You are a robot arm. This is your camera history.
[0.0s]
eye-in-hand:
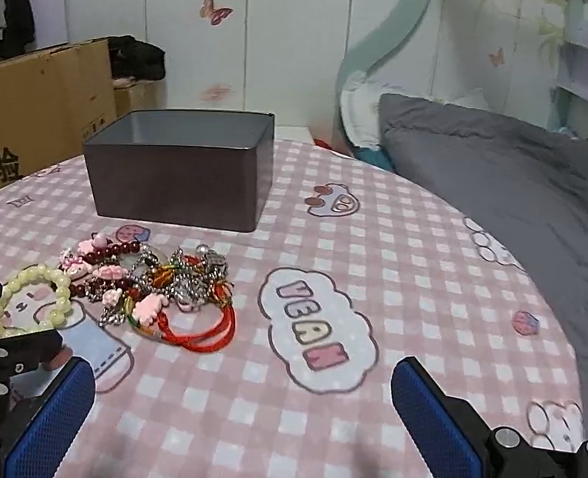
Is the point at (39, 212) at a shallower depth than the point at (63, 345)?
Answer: Nope
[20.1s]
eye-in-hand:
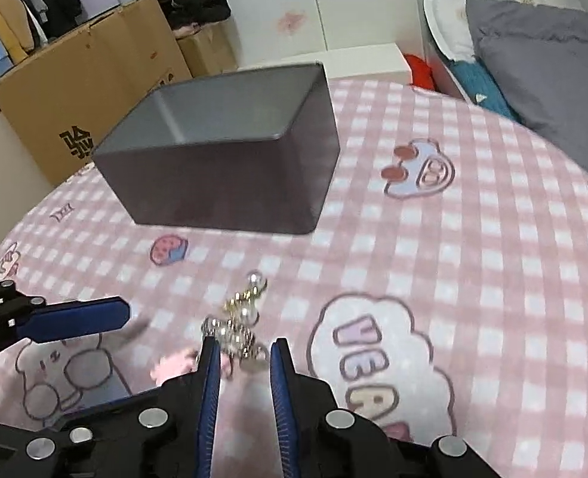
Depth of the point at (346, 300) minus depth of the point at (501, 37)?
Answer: -62.7 cm
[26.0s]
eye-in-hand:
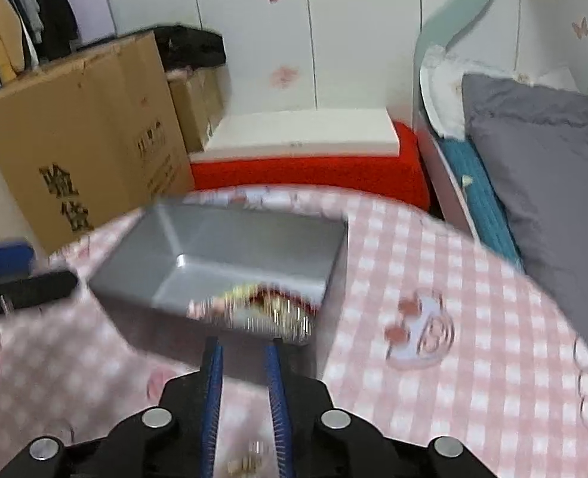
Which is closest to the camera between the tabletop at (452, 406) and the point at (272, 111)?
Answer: The tabletop at (452, 406)
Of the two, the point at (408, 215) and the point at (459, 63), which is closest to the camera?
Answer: The point at (408, 215)
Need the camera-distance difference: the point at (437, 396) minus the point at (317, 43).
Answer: -99.3 cm
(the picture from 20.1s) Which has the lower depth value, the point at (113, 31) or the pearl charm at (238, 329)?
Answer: The pearl charm at (238, 329)
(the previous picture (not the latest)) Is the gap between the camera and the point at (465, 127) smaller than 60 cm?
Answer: Yep
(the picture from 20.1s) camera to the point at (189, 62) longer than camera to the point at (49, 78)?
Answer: Yep
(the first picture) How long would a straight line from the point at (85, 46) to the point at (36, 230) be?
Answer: 77.3 cm
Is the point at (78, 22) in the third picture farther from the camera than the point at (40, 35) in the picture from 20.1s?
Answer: Yep
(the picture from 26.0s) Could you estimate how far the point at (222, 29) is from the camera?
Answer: 117.0 cm
